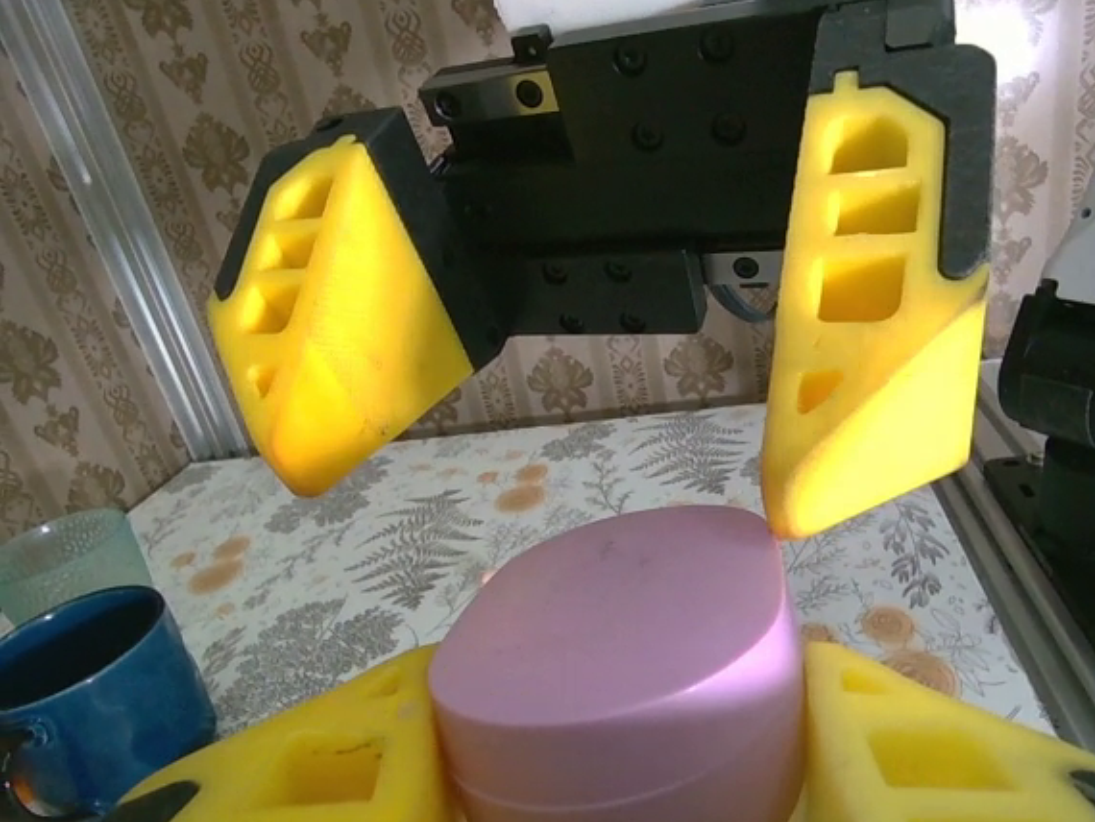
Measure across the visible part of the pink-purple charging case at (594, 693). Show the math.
Real size ≈ 3.6 cm
Edge pixels: (431, 693), (802, 693)
Size in the image = 802 - 431 = 371 px
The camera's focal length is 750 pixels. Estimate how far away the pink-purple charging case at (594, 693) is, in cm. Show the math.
Depth = focal length * real size / size in the image = 750 * 3.6 / 371 = 7.3 cm
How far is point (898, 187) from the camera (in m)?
0.100
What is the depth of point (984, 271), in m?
0.090
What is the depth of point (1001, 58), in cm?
60.0
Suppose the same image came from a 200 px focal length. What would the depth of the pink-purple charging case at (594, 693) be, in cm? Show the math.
Depth = focal length * real size / size in the image = 200 * 3.6 / 371 = 1.9 cm
